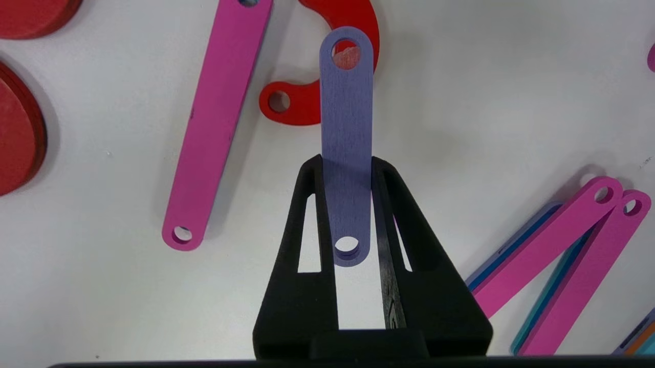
The length of the short purple strip at x=346, y=128 is about 3.5 in.
The physical width of the short purple strip at x=346, y=128 comes out to 0.7 in.
Of the short purple strip at x=346, y=128 and the long pink strip at x=215, y=117, the more remote from the camera is the long pink strip.
